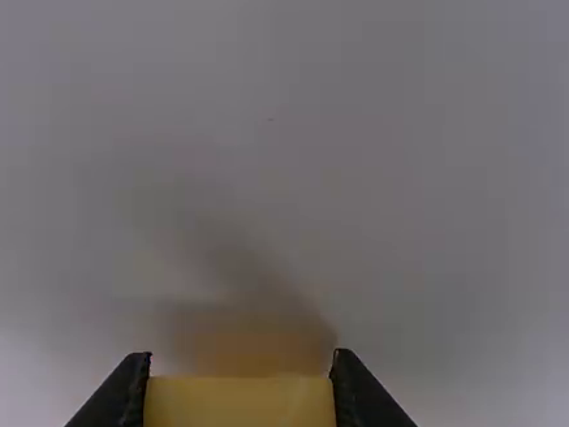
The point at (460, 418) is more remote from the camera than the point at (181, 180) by 3.2 cm.
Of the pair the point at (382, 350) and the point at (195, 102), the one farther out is the point at (382, 350).
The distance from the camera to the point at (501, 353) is 9.8 cm.
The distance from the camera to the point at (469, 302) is 9.1 cm.
